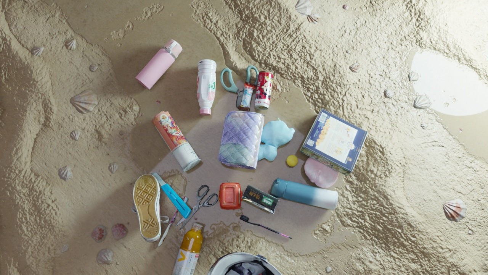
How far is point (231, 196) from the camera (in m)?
1.135
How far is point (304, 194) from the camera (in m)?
1.147
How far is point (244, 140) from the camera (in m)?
1.172
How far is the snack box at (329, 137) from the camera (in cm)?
119.9
